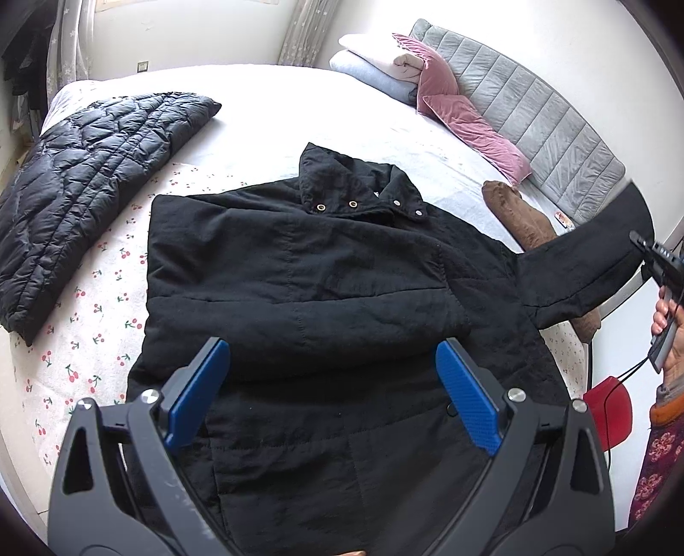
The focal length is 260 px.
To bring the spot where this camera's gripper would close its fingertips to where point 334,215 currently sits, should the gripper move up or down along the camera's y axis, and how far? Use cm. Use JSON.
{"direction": "up", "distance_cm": 10.6}

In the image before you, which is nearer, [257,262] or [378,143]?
[257,262]

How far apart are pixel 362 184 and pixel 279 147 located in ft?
0.669

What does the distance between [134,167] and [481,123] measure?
146.7cm

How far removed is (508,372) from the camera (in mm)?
296

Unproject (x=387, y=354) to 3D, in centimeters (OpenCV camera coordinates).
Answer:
(5.2, 7.6, 22.9)

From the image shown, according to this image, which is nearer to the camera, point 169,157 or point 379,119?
point 169,157

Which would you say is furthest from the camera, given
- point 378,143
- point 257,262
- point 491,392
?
point 378,143

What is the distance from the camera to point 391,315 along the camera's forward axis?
0.797 ft

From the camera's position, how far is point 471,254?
42.6cm

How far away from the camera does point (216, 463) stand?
0.132 metres

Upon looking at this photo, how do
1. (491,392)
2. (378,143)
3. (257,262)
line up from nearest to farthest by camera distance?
1. (491,392)
2. (257,262)
3. (378,143)

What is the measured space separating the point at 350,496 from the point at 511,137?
168.5 cm

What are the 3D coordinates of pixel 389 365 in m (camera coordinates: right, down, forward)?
(0.056, 0.090, 0.236)

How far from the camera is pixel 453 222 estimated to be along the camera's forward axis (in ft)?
1.466

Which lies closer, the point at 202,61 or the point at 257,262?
the point at 257,262

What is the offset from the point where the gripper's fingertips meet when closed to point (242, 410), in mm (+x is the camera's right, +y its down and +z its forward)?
(-63, 65, 32)

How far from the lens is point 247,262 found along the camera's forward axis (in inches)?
9.02

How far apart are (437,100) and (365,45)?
0.508 meters

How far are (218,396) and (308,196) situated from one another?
10.38 inches

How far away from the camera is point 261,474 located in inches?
5.46

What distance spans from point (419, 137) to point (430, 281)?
72.5 cm

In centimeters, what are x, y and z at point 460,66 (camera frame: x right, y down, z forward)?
(78.2, -123.3, 108.9)

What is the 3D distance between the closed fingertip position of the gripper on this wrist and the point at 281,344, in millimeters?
66

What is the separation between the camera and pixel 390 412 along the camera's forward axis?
204 mm

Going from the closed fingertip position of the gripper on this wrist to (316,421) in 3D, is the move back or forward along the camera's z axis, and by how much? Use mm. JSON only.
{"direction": "forward", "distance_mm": 49}

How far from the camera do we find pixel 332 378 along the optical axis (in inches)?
8.20
